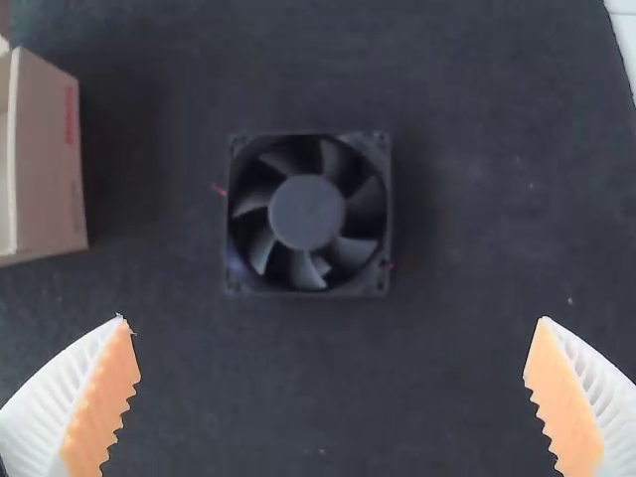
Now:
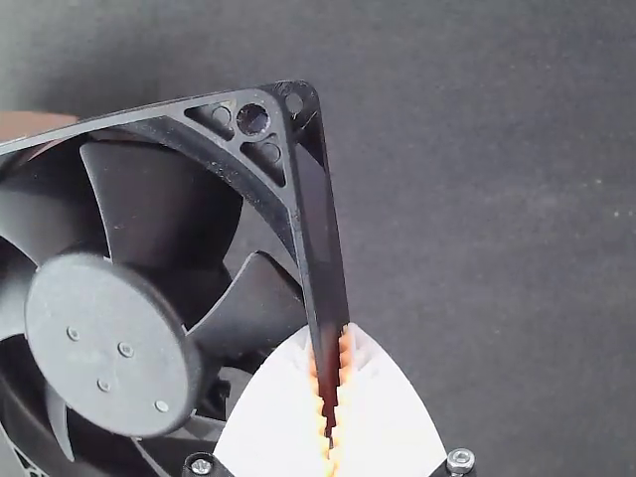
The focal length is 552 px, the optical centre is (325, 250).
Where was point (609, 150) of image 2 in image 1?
[523, 136]
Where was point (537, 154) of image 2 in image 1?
[462, 136]
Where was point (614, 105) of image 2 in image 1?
[528, 102]
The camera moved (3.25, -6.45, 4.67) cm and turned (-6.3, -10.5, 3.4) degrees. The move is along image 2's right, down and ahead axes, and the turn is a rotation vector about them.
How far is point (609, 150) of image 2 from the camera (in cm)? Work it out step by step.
In image 1: (523, 136)
Lens distortion: too large to triangulate
Depth by eye ≈ 23.7 cm
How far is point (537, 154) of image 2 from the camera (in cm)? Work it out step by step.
In image 1: (462, 136)
Lens distortion: too large to triangulate
Depth by eye ≈ 24.8 cm
